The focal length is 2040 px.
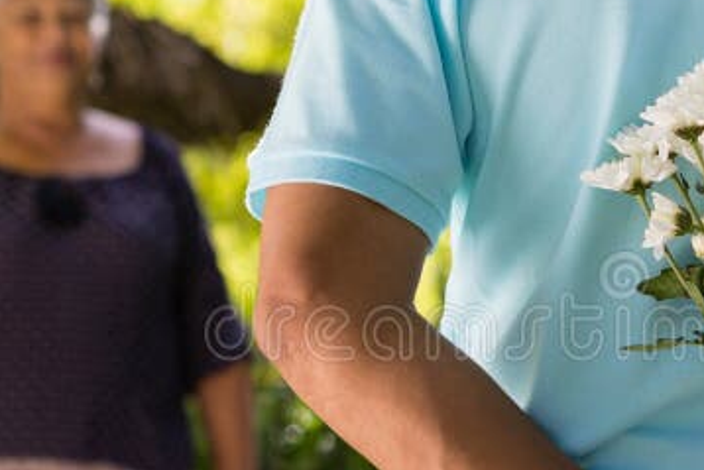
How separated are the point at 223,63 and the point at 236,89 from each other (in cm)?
7

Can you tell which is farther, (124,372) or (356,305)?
(124,372)

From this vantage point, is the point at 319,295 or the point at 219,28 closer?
the point at 319,295

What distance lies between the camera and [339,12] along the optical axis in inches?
52.3

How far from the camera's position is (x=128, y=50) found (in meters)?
5.11

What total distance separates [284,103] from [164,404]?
94.1 inches

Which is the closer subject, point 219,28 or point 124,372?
point 124,372

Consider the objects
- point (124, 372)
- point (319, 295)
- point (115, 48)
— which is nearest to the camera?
point (319, 295)

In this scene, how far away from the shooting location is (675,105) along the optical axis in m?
1.25

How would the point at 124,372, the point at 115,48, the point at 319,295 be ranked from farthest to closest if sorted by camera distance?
1. the point at 115,48
2. the point at 124,372
3. the point at 319,295

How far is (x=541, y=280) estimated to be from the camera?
134 cm

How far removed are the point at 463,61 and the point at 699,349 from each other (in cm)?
24

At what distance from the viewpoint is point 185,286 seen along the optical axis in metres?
3.73

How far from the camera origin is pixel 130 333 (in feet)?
11.8

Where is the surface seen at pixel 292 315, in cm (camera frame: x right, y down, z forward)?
(-4, 5, 128)

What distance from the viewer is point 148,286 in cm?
361

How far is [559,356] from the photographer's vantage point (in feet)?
4.32

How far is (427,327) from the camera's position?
50.1 inches

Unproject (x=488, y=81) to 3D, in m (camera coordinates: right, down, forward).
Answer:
(0.09, -0.10, 1.33)

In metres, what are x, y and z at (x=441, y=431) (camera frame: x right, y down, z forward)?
(0.05, 0.12, 1.25)

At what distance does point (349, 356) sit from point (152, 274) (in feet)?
7.82

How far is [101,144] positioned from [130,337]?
399mm

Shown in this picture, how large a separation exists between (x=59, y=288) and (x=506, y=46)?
2.34 metres
